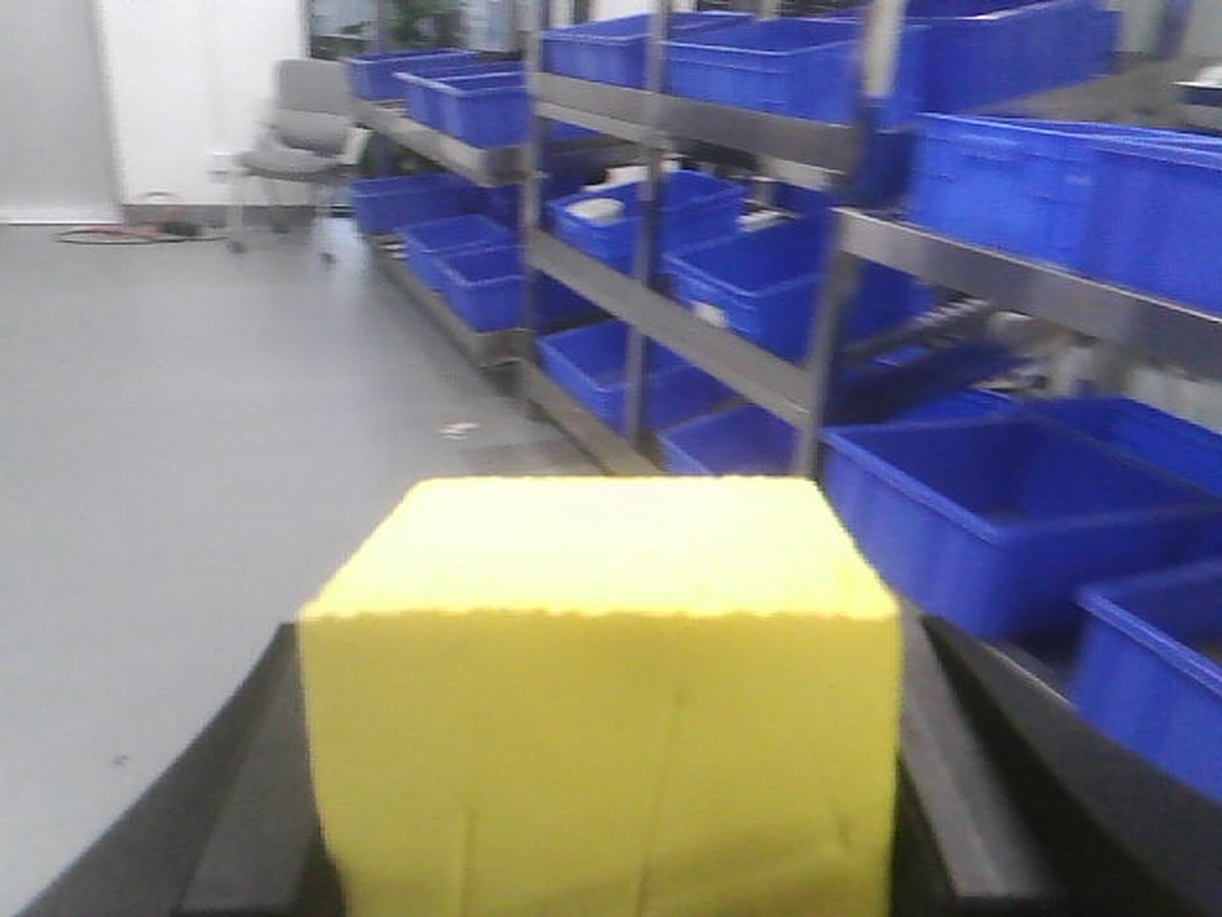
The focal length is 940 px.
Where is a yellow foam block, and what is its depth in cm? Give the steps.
Pixel: (602, 709)
Endpoints: (304, 697), (898, 697)
Size in pixels = 898 - 304 = 594 px
True size ≈ 4.9 cm
Depth = focal length · true size / size in pixels = 940 · 4.9 / 594 = 7.8 cm
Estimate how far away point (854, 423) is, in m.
1.615
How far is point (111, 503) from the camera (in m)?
2.209
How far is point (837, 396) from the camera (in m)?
1.574
